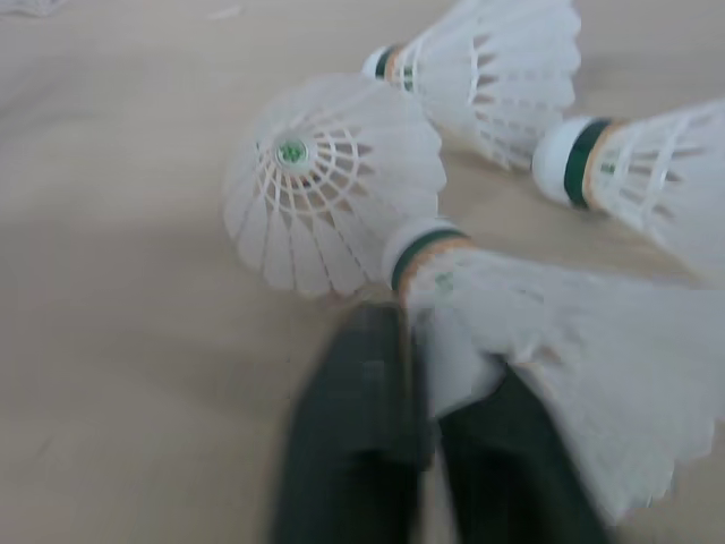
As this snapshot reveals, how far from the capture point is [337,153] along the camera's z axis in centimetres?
13.9

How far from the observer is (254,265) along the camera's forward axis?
14.0cm

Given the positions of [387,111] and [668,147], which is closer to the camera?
[668,147]

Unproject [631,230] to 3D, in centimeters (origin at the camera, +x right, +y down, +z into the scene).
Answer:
(7.3, -1.2, 12.2)

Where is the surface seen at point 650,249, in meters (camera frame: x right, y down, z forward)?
(0.076, -0.007, 0.119)

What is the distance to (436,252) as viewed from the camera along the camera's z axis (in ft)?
0.370

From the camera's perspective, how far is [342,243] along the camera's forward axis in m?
0.139

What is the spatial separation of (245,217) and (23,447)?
8.6cm

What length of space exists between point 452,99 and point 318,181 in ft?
0.172

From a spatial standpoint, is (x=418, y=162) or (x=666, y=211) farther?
(x=418, y=162)

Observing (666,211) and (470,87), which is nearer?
(666,211)

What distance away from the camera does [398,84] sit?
149mm

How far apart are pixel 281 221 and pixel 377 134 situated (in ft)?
0.131

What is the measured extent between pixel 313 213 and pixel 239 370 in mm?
52

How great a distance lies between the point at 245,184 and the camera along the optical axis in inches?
5.50

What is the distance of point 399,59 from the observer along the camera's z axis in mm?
156

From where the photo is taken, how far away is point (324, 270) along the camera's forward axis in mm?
137

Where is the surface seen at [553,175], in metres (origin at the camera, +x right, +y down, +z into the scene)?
(0.052, -0.028, 0.125)

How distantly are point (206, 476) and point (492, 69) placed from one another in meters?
0.146

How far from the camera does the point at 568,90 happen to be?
0.508 feet

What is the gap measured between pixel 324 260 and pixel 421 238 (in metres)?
0.034
